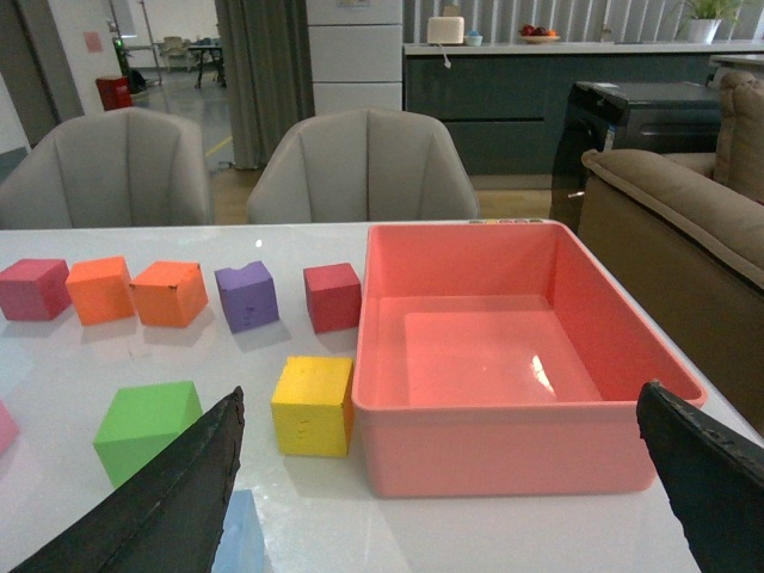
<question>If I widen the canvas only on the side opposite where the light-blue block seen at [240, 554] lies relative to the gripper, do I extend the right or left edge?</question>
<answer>right</answer>
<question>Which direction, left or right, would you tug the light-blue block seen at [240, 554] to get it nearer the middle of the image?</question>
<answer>right</answer>
